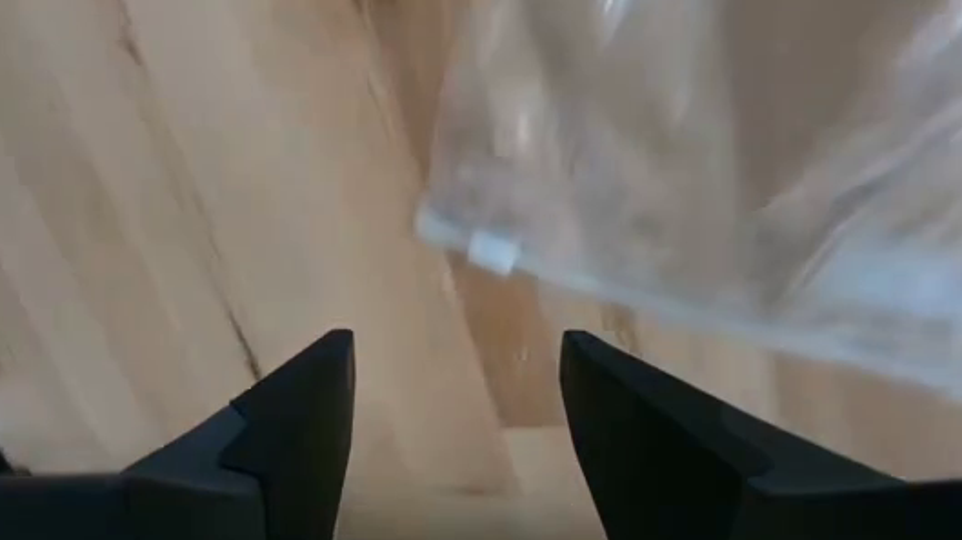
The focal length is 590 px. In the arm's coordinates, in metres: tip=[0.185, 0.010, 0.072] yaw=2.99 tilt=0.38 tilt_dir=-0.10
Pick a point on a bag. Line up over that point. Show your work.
Bag: pixel (688, 160)
Spot straight below the gripper: (537, 225)
Gap right in the picture ≈ 0.038 m
Gap up in the picture ≈ 0.023 m
Picture right, in the arm's axes = (cos(yaw), sin(yaw)) = (cos(2.99), sin(2.99)) = (-0.989, 0.151)
Picture up, in the arm's axes = (-sin(yaw), cos(yaw)) = (-0.151, -0.989)
Move = gap right × picture right + gap up × picture up = 0.038 × (-0.989, 0.151) + 0.023 × (-0.151, -0.989) = (-0.041, -0.017) m
New position = tip + move = (0.185, 0.010) + (-0.041, -0.017) = (0.144, -0.007) m
Length of the move = √((-0.041)² + (-0.017)²) = 0.044 m
Lined up to begin with (within 0.02 m)? 0.044 ≥ 0.02, so no
